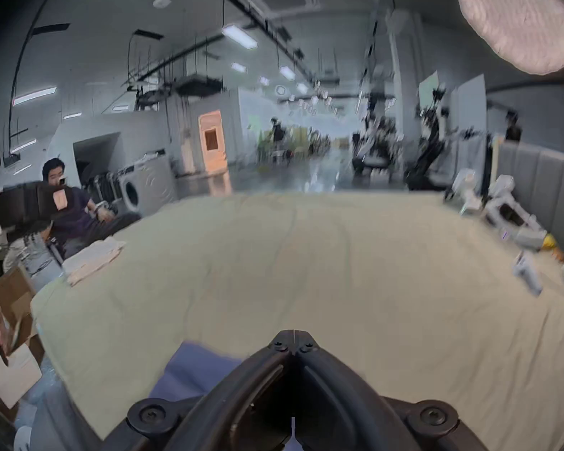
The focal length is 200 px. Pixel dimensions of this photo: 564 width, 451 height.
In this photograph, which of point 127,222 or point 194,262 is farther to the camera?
point 127,222

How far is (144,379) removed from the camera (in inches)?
7.70

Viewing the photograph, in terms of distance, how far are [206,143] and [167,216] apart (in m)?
7.107

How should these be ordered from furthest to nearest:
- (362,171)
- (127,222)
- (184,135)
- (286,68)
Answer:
(184,135), (286,68), (362,171), (127,222)

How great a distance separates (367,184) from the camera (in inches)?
124.02

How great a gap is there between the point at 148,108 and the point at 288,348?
8.460 metres

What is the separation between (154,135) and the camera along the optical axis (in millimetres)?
6019

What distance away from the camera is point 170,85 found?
5.344 metres

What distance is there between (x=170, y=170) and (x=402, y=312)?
2.962 metres

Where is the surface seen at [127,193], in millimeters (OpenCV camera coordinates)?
(-2065, -468, 2229)

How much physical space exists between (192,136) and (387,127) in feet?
21.766

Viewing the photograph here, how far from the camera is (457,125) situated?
7.043 ft

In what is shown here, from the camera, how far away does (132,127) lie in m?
5.225

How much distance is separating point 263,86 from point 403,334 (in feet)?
27.042

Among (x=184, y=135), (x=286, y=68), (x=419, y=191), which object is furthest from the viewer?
(x=184, y=135)

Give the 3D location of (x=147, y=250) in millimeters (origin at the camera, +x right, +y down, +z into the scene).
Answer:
(-457, 77, 597)

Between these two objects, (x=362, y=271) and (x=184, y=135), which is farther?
(x=184, y=135)

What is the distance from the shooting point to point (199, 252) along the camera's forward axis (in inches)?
21.52

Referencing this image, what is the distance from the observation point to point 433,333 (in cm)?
21.8

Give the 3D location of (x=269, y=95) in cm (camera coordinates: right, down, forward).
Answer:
(-52.2, -479.1, 658.7)

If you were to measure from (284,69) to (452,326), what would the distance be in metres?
8.135

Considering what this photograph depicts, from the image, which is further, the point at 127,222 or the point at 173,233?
the point at 127,222

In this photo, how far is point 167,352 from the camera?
0.805 feet
